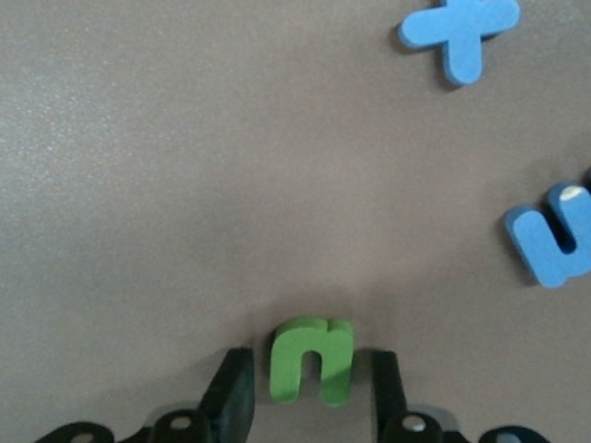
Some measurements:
**Between pixel [90, 420] and pixel [285, 2], which is at greater depth? Answer in a sentence.**
In this photo, of pixel [90, 420] and pixel [285, 2], the more distant one is pixel [90, 420].

**What's the z-distance of pixel [335, 398] from the camera? I need it in millimeters. Answer in a sentence.**
In this image, the depth of pixel [335, 398] is roughly 155 mm.

**Taking 98 mm as the threshold, is pixel [323, 36] beyond it from the camera?**
yes

**Pixel [161, 220] or pixel [182, 424]: which one is nearer the camera? Answer in a sentence.**
Between pixel [161, 220] and pixel [182, 424], the one more in the foreground is pixel [182, 424].

**Looking at this photo, what's the depth of pixel [561, 33]? I need it in millimeters. Answer in a sentence.**
From where the picture was taken, pixel [561, 33] is about 133 mm away.

